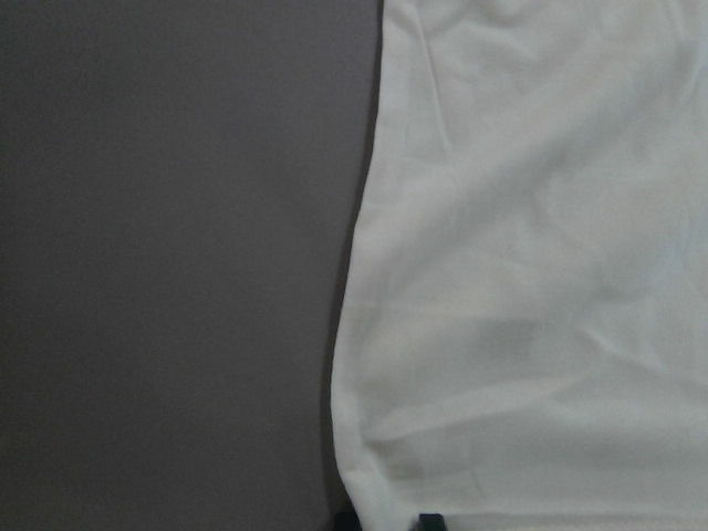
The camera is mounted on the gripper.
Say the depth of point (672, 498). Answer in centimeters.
17.6 cm
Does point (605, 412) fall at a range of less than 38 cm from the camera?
yes
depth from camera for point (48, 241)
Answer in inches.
5.5 in
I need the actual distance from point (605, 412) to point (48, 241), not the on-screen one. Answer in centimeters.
17.9 cm
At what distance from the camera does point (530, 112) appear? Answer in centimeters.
16.5 cm
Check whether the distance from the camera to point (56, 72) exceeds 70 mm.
yes
